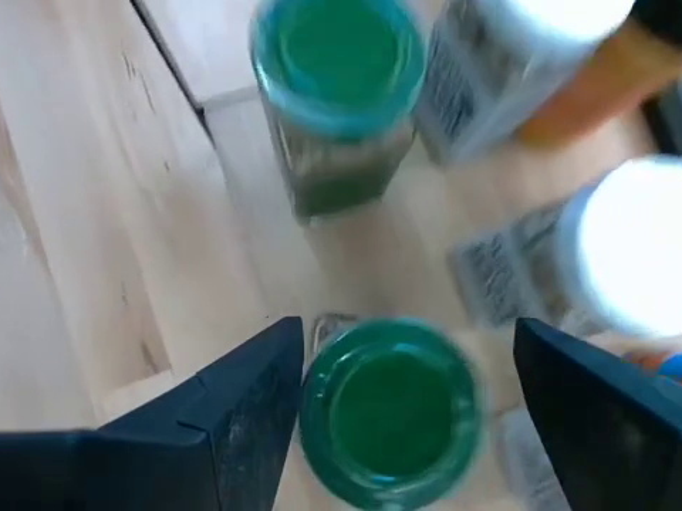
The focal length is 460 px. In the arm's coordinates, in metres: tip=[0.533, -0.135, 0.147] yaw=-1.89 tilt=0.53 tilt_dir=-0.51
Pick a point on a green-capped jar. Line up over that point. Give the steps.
Green-capped jar: pixel (390, 412)
Where the gripper would land: (412, 334)
Offset right in the picture ≈ -0.006 m
Offset up in the picture ≈ -0.017 m
Picture right, in the arm's axes = (cos(yaw), sin(yaw)) = (cos(-1.89), sin(-1.89)) = (-0.314, -0.949)
Picture up, in the arm's axes = (-sin(yaw), cos(yaw)) = (0.949, -0.314)
Move = offset right × picture right + offset up × picture up = -0.006 × (-0.314, -0.949) + (-0.017) × (0.949, -0.314) = (-0.014, 0.011) m
Target = tip + move = (0.533, -0.135) + (-0.014, 0.011) = (0.519, -0.124) m
Length of the move = √((-0.014)² + 0.011²) = 0.018 m
Lined up to begin with (within 0.02 m)? 0.018 < 0.02, so yes
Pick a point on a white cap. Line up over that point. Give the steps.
White cap: pixel (657, 249)
Where the gripper would land: (412, 334)
Offset right in the picture ≈ 0.062 m
Offset up in the picture ≈ 0.022 m
Picture right, in the arm's axes = (cos(yaw), sin(yaw)) = (cos(-1.89), sin(-1.89)) = (-0.314, -0.949)
Picture up, in the arm's axes = (-sin(yaw), cos(yaw)) = (0.949, -0.314)
Move = offset right × picture right + offset up × picture up = 0.062 × (-0.314, -0.949) + 0.022 × (0.949, -0.314) = (0.001, -0.066) m
Target = tip + move = (0.533, -0.135) + (0.001, -0.066) = (0.534, -0.201) m
Length of the move = √(0.001² + (-0.066)²) = 0.066 m
Lined up to begin with (within 0.02 m)? 0.066 ≥ 0.02, so no
